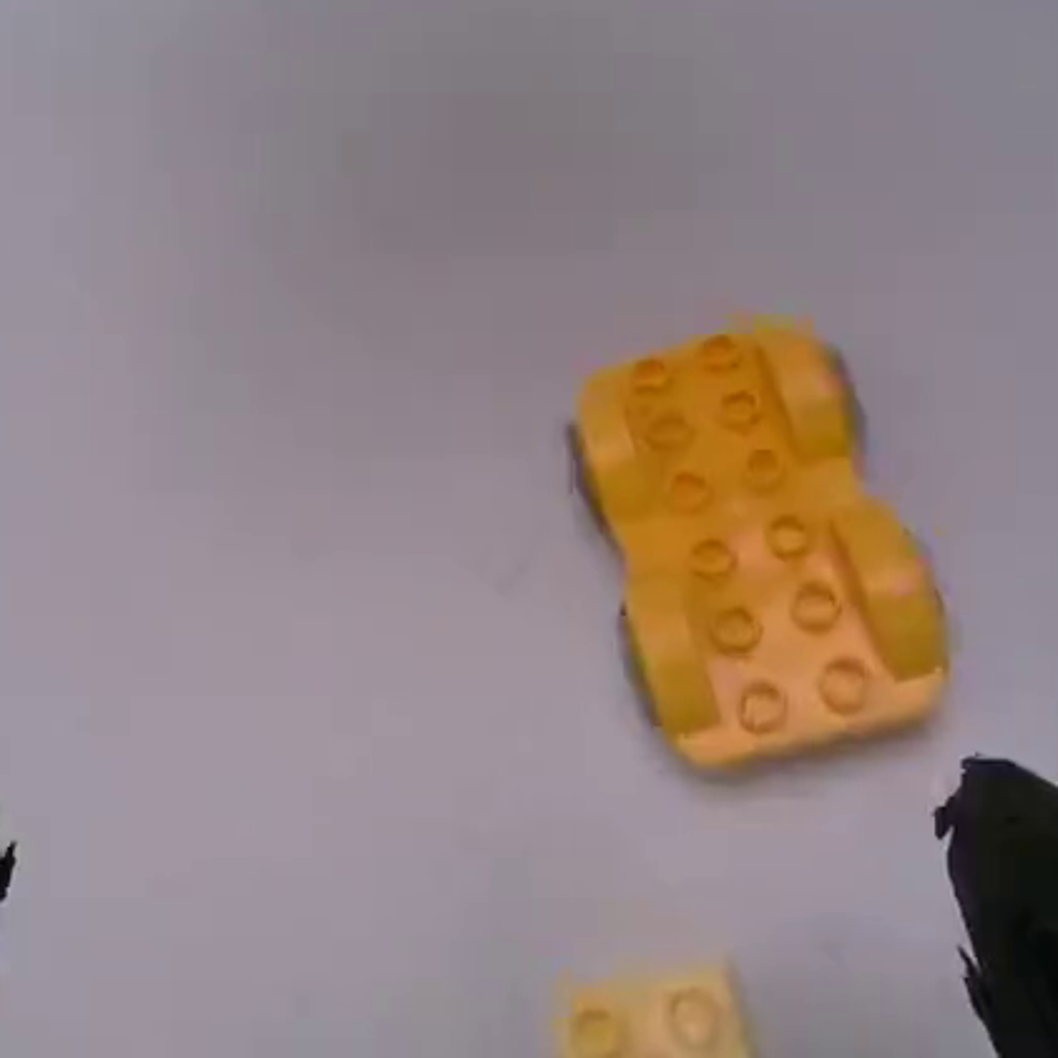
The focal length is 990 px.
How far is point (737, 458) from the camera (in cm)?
21.3
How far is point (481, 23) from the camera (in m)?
0.345
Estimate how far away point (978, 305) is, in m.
0.237
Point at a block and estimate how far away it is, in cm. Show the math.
Pixel: (654, 1021)
Edges: (556, 1010), (742, 1010)
Size in the image = 742 - 556 = 186 px
Actual size ≈ 3.3 cm
Distance from the camera = focal length * actual size / size in the image = 990 * 3.3 / 186 = 17.6 cm
